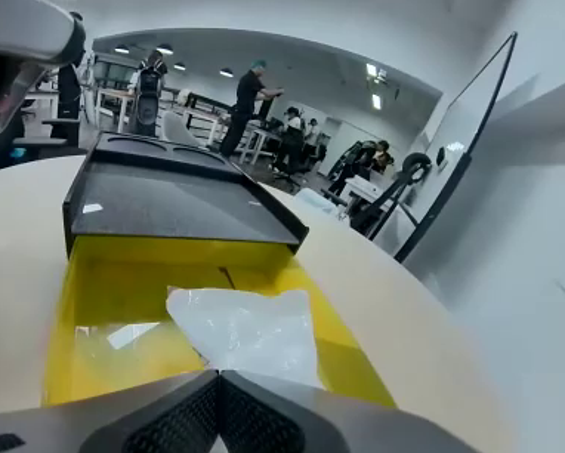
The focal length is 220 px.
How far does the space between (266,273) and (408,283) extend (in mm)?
428

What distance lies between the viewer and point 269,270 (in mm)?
235

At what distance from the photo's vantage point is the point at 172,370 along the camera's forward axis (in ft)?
0.376

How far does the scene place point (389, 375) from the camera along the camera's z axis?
21.4 centimetres

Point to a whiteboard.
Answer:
(465, 141)

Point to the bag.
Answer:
[250, 326]

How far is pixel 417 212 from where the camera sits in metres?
0.997

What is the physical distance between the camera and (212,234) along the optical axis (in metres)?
0.172

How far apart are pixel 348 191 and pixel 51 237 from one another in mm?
2422

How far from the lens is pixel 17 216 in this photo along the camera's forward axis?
0.450 ft

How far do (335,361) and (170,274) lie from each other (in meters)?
0.163

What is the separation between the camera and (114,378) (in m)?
0.088

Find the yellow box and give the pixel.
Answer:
(110,283)

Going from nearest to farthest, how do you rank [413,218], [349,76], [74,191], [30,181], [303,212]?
[74,191]
[30,181]
[303,212]
[413,218]
[349,76]

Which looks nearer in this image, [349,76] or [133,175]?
[133,175]

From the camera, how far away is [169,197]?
195mm

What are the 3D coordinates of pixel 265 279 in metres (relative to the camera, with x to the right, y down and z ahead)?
(-0.017, 0.056, 0.233)

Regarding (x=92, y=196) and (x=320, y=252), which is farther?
(x=320, y=252)

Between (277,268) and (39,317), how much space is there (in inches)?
8.49

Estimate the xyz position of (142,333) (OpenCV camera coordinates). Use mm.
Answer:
(-94, 74, 122)
